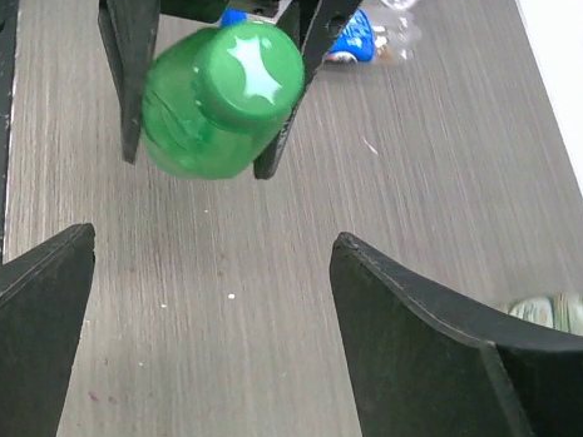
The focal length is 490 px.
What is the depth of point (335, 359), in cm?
44.8
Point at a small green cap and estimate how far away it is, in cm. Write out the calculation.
Pixel: (248, 68)
Opposite edges: (200, 87), (301, 59)
Apparent size = sqrt((301 - 200)^2 + (87 - 59)^2) = 105 px
Actual size: about 3.1 cm
Depth = focal length * actual size / apparent size = 490 * 3.1 / 105 = 14.5 cm
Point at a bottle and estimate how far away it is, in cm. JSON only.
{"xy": [223, 89], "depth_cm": 13.9}
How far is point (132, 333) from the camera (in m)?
0.398
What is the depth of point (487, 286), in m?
0.537
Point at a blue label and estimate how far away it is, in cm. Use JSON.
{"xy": [357, 39], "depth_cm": 53.7}
